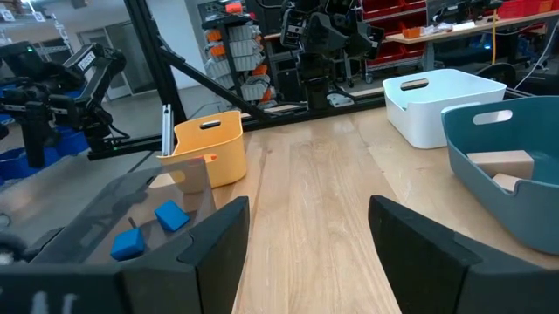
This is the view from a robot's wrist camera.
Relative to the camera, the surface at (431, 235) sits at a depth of 7.0 cm.
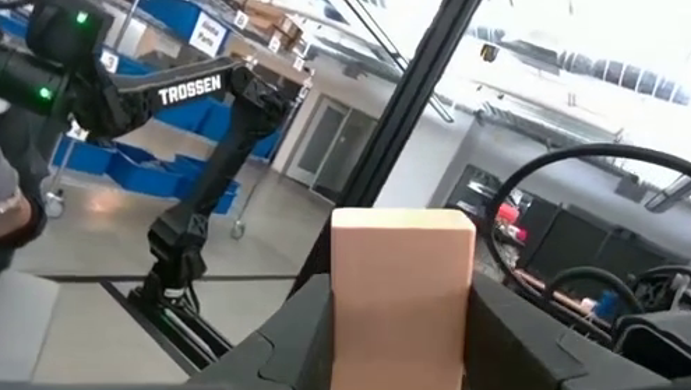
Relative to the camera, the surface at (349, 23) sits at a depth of 463.6 cm.
